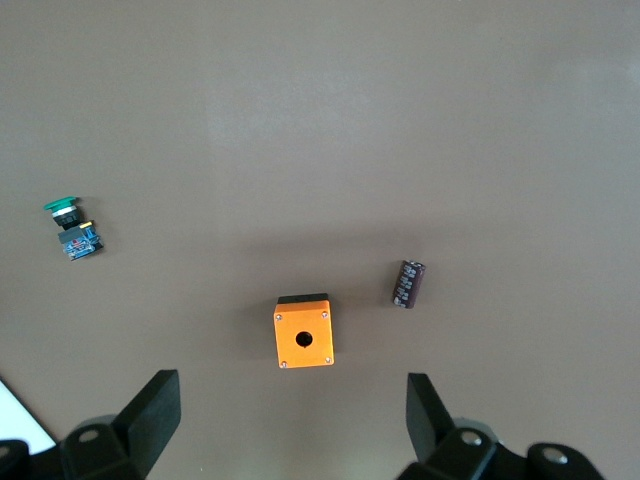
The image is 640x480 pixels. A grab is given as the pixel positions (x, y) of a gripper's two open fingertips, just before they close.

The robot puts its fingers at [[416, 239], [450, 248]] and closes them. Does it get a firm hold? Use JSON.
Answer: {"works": false, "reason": "misses"}

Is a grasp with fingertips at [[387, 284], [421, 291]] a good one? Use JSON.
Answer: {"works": true}

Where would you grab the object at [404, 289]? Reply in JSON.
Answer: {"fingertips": [[385, 265], [425, 297]]}

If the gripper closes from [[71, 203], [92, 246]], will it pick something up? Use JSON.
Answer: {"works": false, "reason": "too_narrow"}

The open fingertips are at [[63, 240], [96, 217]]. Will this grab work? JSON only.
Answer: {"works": true}

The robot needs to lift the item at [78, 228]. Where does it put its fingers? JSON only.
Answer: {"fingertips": [[70, 192], [94, 256]]}

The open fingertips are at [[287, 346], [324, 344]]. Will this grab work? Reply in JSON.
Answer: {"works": false, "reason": "too_narrow"}

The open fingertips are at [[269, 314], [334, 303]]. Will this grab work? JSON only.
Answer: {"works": true}

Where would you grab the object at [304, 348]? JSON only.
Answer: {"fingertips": [[272, 331], [338, 326]]}

